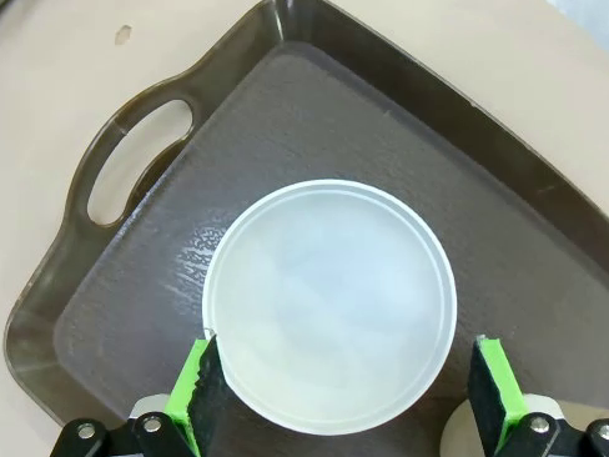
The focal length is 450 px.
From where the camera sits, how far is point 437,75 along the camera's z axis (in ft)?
0.80

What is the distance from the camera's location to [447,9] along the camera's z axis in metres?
0.28

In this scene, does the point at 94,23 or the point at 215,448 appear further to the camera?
the point at 94,23

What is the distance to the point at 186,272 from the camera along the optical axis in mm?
244

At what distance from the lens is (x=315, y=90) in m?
0.27

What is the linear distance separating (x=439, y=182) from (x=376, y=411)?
0.14 metres

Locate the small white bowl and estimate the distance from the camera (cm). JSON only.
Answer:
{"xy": [331, 302], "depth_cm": 22.3}

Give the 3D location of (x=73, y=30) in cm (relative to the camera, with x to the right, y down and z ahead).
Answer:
(-16.2, -13.4, 26.4)

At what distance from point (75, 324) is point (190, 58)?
17.4cm

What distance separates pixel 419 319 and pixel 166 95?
0.18 m

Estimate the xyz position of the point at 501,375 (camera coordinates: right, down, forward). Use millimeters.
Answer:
(51, 39, 107)

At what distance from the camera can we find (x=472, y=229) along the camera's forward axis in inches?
10.18

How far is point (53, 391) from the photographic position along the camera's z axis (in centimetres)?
21.5

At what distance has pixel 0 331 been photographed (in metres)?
0.23

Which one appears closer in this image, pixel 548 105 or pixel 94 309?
pixel 94 309

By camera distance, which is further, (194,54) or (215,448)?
(194,54)

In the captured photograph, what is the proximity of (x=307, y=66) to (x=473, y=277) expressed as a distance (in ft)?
0.53

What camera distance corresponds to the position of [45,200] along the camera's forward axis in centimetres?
24.8
